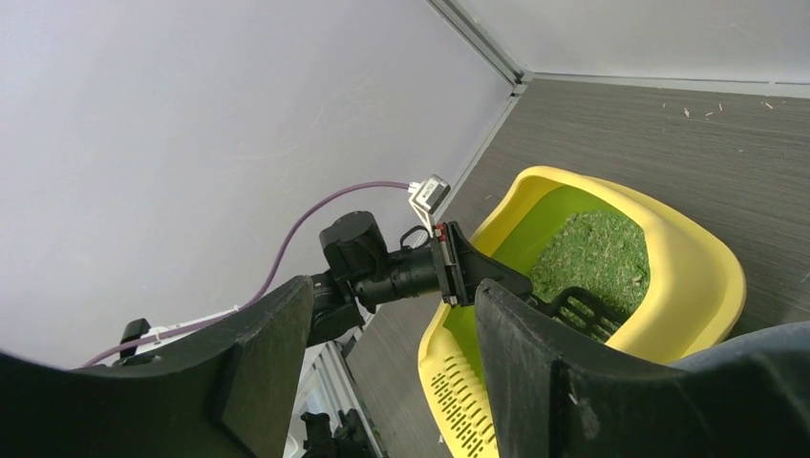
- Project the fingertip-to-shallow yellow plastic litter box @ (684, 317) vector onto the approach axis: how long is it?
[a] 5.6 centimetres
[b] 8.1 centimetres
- [b] 8.1 centimetres
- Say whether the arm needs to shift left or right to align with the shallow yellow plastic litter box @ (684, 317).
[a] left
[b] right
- [b] right
